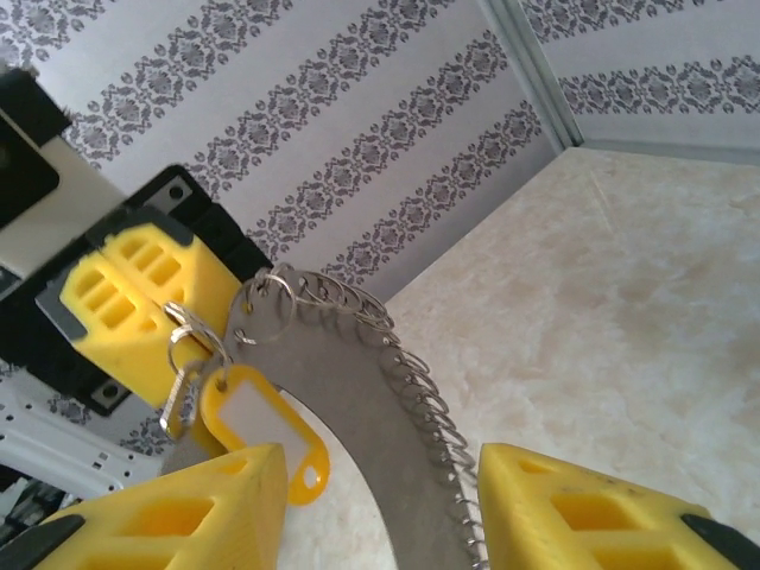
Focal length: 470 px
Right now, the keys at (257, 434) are 5.5cm from the gripper tips.
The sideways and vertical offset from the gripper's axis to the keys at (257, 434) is 3.6cm to the left and 2.4cm down.
